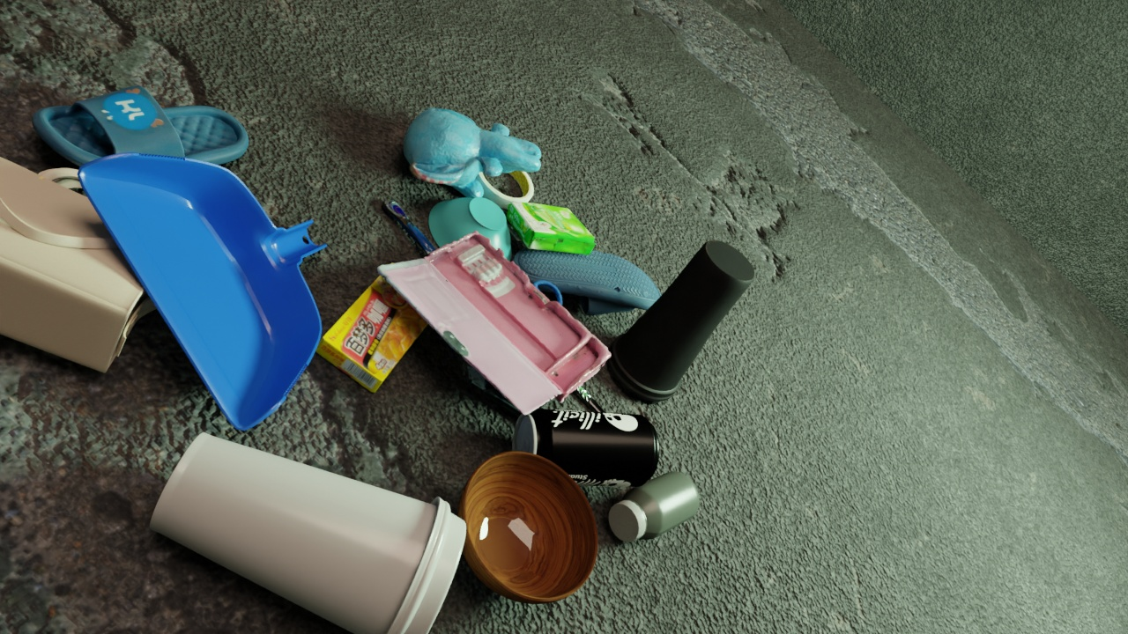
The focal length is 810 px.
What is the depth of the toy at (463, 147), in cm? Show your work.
Edges: (406, 131), (540, 168)
Actual size across the line of sight: about 18.2 cm
Size in pixels = sqrt((540 - 406)^2 + (168 - 131)^2) = 139 px
Depth = focal length * actual size / size in pixels = 810 * 18.2 / 139 = 106.1 cm
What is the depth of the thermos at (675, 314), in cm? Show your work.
Edges: (731, 245), (627, 394)
Actual size across the line of sight: about 22.9 cm
Size in pixels = sqrt((731 - 627)^2 + (394 - 245)^2) = 182 px
Depth = focal length * actual size / size in pixels = 810 * 22.9 / 182 = 101.9 cm
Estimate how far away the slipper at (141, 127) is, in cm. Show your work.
Edges: (34, 127), (242, 126)
Actual size across the line of sight: about 21.3 cm
Size in pixels = sqrt((242 - 34)^2 + (127 - 126)^2) = 208 px
Depth = focal length * actual size / size in pixels = 810 * 21.3 / 208 = 82.9 cm
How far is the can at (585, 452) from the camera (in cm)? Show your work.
Edges: (512, 443), (658, 452)
Actual size across the line of sight: about 15.9 cm
Size in pixels = sqrt((658 - 512)^2 + (452 - 443)^2) = 146 px
Depth = focal length * actual size / size in pixels = 810 * 15.9 / 146 = 88.2 cm
